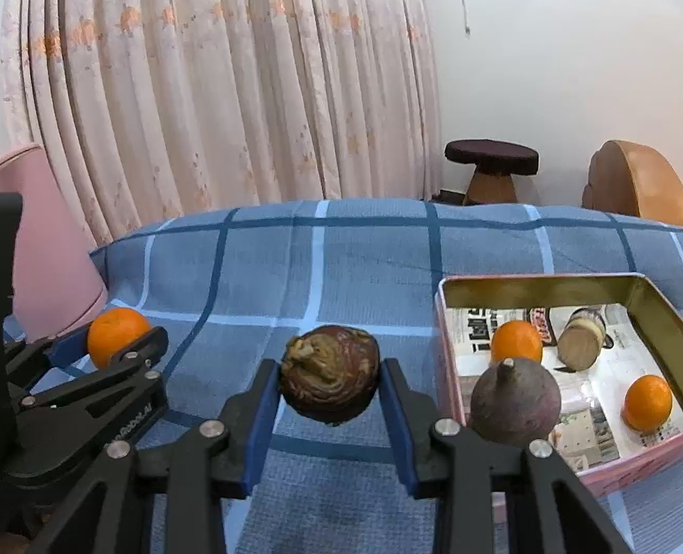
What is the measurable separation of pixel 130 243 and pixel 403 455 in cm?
39.5

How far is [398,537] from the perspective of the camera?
112 millimetres

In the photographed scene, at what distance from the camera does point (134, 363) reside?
124 mm

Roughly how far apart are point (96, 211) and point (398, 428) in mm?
1006

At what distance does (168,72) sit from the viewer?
781 mm

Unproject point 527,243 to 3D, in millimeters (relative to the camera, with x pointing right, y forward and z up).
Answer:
(166, 249, 31)

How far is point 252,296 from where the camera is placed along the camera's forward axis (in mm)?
282

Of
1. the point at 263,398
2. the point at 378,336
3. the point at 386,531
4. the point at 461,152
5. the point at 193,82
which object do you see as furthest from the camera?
the point at 461,152

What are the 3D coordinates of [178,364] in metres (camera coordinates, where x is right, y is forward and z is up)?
(-0.131, 0.227, -0.070)

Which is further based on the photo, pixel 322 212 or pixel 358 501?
pixel 322 212

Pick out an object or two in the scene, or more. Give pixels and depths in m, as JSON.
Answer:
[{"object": "brown fruit", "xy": [331, 373], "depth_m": 0.104}, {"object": "blue checked cloth", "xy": [337, 265], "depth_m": 0.281}]

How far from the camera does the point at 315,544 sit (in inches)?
4.40

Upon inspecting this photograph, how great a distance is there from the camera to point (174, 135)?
89.0cm

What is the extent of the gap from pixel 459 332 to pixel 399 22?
7.096 ft

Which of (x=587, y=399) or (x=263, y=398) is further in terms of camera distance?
(x=587, y=399)

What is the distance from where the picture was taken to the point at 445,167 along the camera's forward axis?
237.0 cm

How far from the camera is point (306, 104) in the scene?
4.112ft

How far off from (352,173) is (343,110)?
0.336 metres
